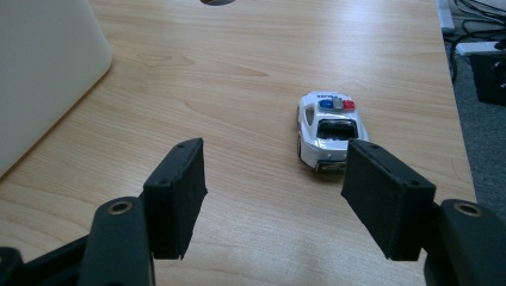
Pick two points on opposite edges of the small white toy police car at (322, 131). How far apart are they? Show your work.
Physical span ≈ 3.9 cm
Edges: (298, 131), (365, 131)
Span in the image = 365 - 298 = 67 px
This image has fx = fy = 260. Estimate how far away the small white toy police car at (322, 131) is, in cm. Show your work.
Depth = focal length × physical span / span in the image = 260 × 3.9 / 67 = 15.1 cm
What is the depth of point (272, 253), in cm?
14.2
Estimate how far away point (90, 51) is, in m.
0.21
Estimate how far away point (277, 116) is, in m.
0.20
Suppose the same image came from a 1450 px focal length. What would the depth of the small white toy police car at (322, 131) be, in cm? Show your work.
Depth = focal length × physical span / span in the image = 1450 × 3.9 / 67 = 84.4 cm
